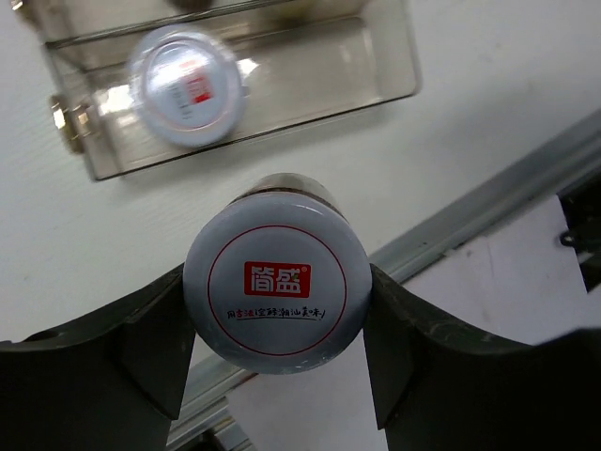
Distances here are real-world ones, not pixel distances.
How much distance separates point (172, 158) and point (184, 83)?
0.331 ft

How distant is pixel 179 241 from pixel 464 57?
29.5 centimetres

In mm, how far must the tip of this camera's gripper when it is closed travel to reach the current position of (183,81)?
114

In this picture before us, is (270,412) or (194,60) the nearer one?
(194,60)

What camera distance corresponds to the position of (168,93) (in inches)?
7.44

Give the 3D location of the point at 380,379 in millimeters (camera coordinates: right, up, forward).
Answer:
(26, -45, 109)

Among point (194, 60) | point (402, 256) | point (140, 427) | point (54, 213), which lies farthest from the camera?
point (402, 256)

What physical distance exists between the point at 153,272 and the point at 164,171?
3.22 inches

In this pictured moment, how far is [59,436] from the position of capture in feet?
0.209

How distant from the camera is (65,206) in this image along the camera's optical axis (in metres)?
0.275

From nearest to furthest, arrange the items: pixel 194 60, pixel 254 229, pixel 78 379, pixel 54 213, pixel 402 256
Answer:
pixel 78 379
pixel 254 229
pixel 194 60
pixel 54 213
pixel 402 256

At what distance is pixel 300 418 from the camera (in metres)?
0.341

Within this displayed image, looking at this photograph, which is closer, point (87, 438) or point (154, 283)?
point (87, 438)

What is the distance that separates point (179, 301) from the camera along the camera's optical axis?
0.118 meters

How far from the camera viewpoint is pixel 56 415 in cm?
6.1

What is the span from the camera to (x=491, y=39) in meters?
0.330

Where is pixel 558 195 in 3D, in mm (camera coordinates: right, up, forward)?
(265, 33, 365)

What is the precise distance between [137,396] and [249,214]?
0.185 ft

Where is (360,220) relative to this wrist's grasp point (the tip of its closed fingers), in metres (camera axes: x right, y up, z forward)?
(0.065, 0.025, 0.179)

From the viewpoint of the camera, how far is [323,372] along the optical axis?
0.339 meters

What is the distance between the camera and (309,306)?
4.73 inches

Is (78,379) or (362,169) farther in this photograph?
(362,169)

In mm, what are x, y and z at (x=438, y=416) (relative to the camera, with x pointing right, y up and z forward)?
(27, -35, 68)

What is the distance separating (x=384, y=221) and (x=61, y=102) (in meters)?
0.259

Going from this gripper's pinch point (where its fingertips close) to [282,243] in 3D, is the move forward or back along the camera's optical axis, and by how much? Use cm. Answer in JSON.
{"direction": "back", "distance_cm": 3.4}

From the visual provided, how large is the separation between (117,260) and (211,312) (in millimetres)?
202

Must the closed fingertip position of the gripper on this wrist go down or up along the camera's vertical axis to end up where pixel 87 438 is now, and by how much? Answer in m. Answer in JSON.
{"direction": "down", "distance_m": 0.024}
